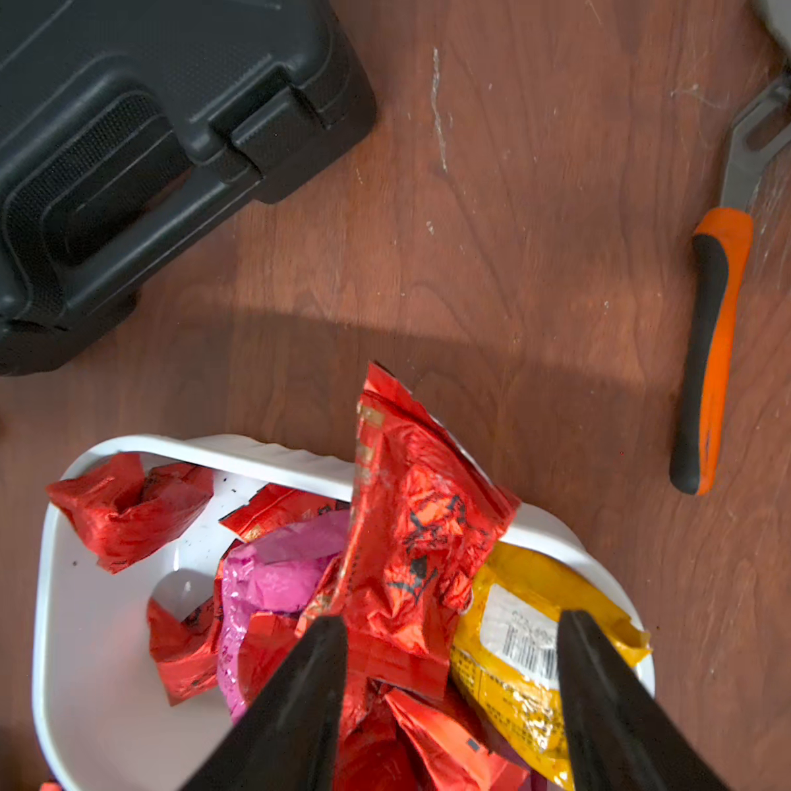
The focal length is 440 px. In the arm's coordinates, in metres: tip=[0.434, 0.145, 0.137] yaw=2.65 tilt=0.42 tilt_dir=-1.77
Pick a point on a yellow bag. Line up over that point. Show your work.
Yellow bag: pixel (526, 586)
Going straight down, the gripper lands at: (473, 567)
Error right in the picture: about 0.016 m
Error up in the picture: about -0.011 m
Picture right, in the arm's axes = (cos(yaw), sin(yaw)) = (cos(2.65), sin(2.65)) = (-0.882, 0.472)
Picture up, in the arm's axes = (-sin(yaw), cos(yaw)) = (-0.472, -0.882)
Move = error right * picture right + error up * picture up = 0.016 * (-0.882, 0.472) + (-0.011) * (-0.472, -0.882) = (-0.009, 0.017) m
New position = tip + move = (0.434, 0.145) + (-0.009, 0.017) = (0.425, 0.162) m
Length of the move = sqrt((-0.009)^2 + 0.017^2) = 0.019 m
Lined up to begin with (within 0.02 m)? 0.019 < 0.02, so yes
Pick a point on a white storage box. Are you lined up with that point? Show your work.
White storage box: pixel (117, 739)
Going straight down, the gripper lands at: (473, 567)
Error right in the picture: about -0.173 m
Error up in the picture: about -0.112 m
Picture right, in the arm's axes = (cos(yaw), sin(yaw)) = (cos(2.65), sin(2.65)) = (-0.882, 0.472)
Picture up, in the arm's axes = (-sin(yaw), cos(yaw)) = (-0.472, -0.882)
Move = error right * picture right + error up * picture up = -0.173 * (-0.882, 0.472) + (-0.112) * (-0.472, -0.882) = (0.205, 0.017) m
New position = tip + move = (0.434, 0.145) + (0.205, 0.017) = (0.639, 0.162) m
Length of the move = sqrt(0.205^2 + 0.017^2) = 0.206 m
Lined up (within 0.02 m)? 0.206 >= 0.02, so no
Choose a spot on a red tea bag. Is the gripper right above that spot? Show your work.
Red tea bag: pixel (126, 509)
Going straight down, the gripper lands at: (473, 567)
Error right in the picture: about -0.146 m
Error up in the picture: about -0.001 m
Picture right, in the arm's axes = (cos(yaw), sin(yaw)) = (cos(2.65), sin(2.65)) = (-0.882, 0.472)
Picture up, in the arm's axes = (-sin(yaw), cos(yaw)) = (-0.472, -0.882)
Move = error right * picture right + error up * picture up = -0.146 * (-0.882, 0.472) + (-0.001) * (-0.472, -0.882) = (0.129, -0.068) m
New position = tip + move = (0.434, 0.145) + (0.129, -0.068) = (0.563, 0.077) m
Length of the move = sqrt(0.129^2 + (-0.068)^2) = 0.146 m
Lined up (within 0.02 m)? 0.146 >= 0.02, so no
